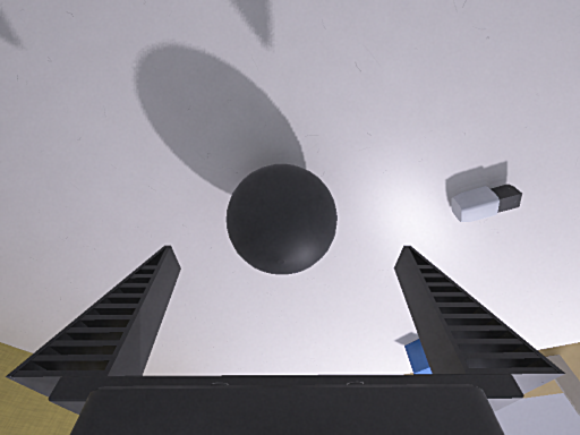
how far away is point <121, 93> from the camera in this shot 14.2 cm
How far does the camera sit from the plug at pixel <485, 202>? 17.2 cm
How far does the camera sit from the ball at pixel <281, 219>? 12.4 cm
